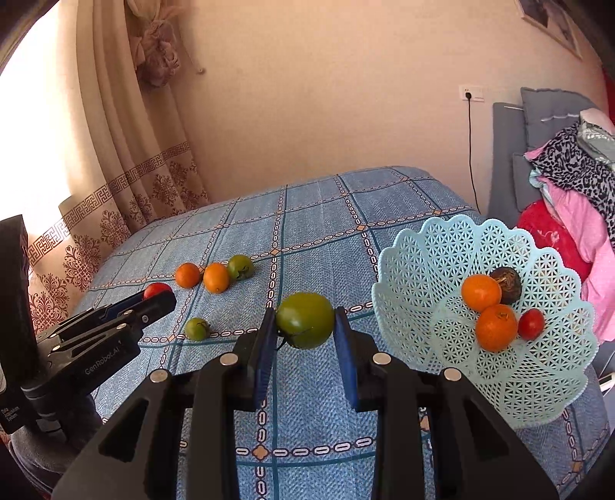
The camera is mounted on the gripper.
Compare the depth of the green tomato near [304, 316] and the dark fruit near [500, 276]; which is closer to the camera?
The green tomato is in front.
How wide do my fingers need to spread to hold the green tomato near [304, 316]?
2.8 cm, roughly.
